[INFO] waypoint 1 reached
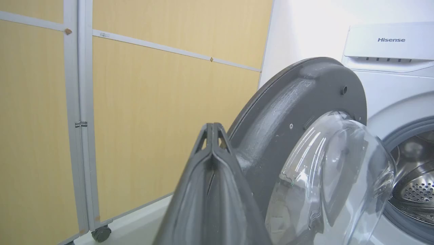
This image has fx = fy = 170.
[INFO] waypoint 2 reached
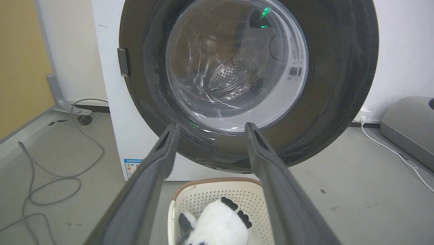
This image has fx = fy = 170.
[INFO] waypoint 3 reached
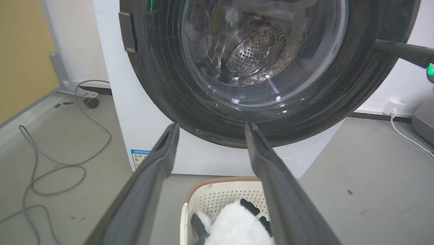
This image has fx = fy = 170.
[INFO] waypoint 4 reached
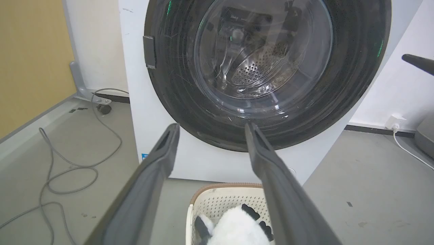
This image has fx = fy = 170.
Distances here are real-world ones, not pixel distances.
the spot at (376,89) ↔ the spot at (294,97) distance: 37 inches.
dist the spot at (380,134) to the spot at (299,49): 50 inches.
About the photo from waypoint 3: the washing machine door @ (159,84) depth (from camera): 13 inches.
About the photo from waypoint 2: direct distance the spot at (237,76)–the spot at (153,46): 9 inches.
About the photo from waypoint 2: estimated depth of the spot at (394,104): 45 inches.
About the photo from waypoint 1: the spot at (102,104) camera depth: 22 inches.
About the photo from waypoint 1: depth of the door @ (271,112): 9 inches.
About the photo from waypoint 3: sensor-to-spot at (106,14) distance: 11 inches.
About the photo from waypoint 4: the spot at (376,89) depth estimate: 38 inches.
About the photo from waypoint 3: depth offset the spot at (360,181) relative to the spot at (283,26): 13 inches.
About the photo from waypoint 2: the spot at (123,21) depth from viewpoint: 13 inches.
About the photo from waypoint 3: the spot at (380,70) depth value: 12 inches.
